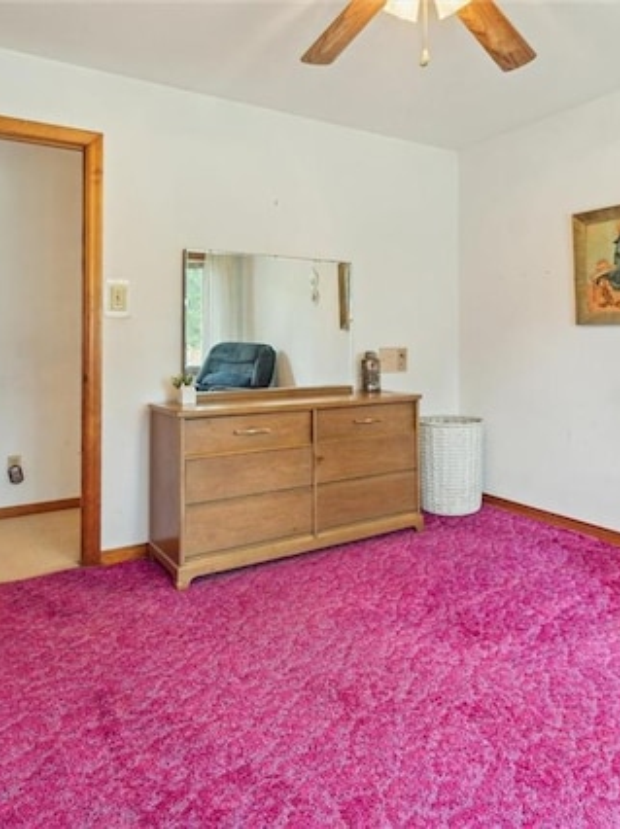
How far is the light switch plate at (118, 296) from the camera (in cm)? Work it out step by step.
Edges: (117, 279), (117, 317)
True span ≈ 17.9 cm
Span in pixels = 317 - 279 = 38 px
Focal length ≈ 650 px
Depth = focal length · true span / span in pixels = 650 · 17.9 / 38 = 306.2 cm
